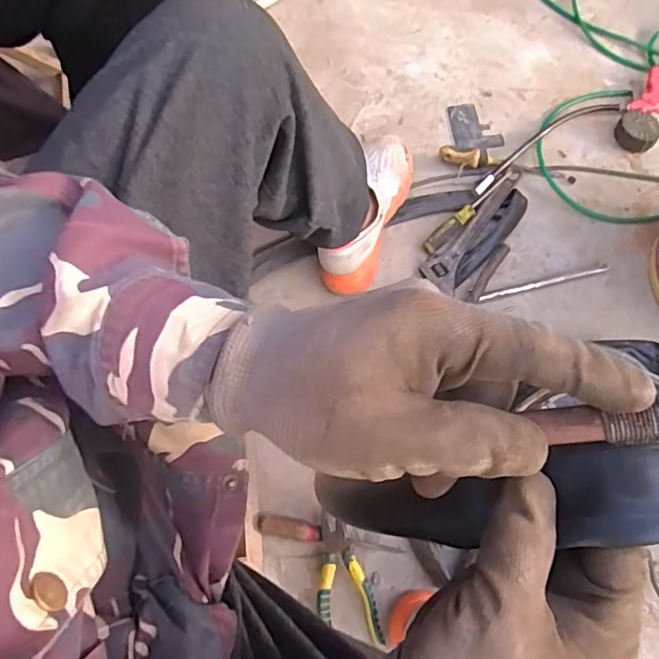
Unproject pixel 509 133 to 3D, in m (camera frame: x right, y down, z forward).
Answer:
(0.313, -0.339, 0.946)

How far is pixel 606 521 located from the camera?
0.692 ft

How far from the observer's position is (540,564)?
0.685ft

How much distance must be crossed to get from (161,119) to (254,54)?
0.292ft

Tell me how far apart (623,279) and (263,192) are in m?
0.607

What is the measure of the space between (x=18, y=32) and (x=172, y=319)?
59.4cm

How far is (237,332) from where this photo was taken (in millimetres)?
237

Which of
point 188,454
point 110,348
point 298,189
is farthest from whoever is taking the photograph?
point 298,189

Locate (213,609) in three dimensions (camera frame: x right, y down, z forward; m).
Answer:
(-0.068, 0.171, 0.361)

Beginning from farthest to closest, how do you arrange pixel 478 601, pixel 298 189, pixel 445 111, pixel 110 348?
pixel 445 111, pixel 298 189, pixel 110 348, pixel 478 601

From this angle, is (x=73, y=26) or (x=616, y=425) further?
(x=73, y=26)

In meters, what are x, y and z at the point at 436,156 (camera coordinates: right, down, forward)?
(0.185, -0.294, 0.941)

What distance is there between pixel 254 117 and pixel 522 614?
15.44 inches

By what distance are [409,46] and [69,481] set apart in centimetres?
98.8

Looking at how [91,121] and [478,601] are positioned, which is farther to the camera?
[91,121]

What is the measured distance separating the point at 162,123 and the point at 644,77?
915mm

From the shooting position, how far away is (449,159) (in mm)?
922

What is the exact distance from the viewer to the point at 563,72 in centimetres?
98.1

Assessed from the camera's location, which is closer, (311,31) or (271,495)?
(271,495)

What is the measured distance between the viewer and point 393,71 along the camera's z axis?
1011 millimetres

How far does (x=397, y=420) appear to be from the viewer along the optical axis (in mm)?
205

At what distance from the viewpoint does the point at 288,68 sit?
0.491 metres

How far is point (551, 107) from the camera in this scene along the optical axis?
95.4 cm
